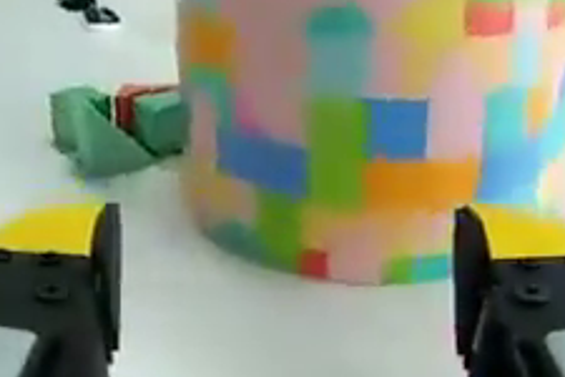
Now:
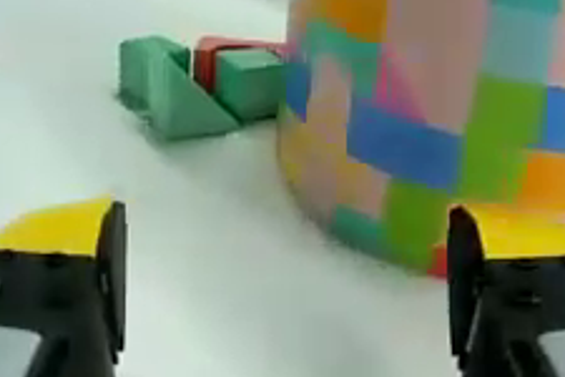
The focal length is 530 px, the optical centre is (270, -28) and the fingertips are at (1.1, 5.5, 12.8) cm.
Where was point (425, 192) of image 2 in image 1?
[286, 202]
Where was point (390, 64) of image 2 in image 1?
[241, 93]
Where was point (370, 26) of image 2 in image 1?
[222, 63]
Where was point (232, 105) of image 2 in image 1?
[148, 142]
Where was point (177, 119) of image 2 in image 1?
[100, 158]
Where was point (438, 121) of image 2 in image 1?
[284, 139]
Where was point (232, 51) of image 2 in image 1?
[148, 95]
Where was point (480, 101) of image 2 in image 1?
[315, 119]
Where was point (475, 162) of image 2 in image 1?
[322, 172]
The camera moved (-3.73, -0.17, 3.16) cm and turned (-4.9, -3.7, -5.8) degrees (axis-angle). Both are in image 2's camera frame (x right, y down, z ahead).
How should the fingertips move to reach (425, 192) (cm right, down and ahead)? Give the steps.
Match in image 1: (286, 202)
Lens distortion: too large to triangulate
Depth by eye: about 14.8 cm
Right of the camera: about 4.8 cm
Down from the camera: about 6.7 cm
Offset = (right, down, depth) - fingertips = (4.8, 6.7, 14.8) - (1.1, 5.5, 12.8) = (3.7, 1.2, 2.0) cm
Between the fingers? no
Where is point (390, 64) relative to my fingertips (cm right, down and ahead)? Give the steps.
Match in image 1: (241, 93)
Lens distortion: small
Corrected for the turn = (241, 93) rotated by (4.9, 3.7, 5.8) degrees = (266, 44)
Parallax in x = 266 - 390 = -124 px
Pixels from centre = 266 - 270 = -4 px
Depth = (focal length * move right - pixels from centre * move ahead) / parallax = (530 * (-3.73) - (-4) * 3.16) / (-124) = (-1976.9 - (-12.64)) / (-124) = -1964.26 / (-124) = 15.8 cm
Right of the camera = (x - centre x) * depth / focal length = (390 - 270) * 15.8 / 530 = 3.6 cm
Down from the camera = (y - centre y) * depth / focal length = (64 - (-28)) * 15.8 / 530 = 2.7 cm
Offset = (right, down, depth) - fingertips = (3.6, 2.7, 15.8) - (1.1, 5.5, 12.8) = (2.5, -2.8, 3.0) cm
Between the fingers? no
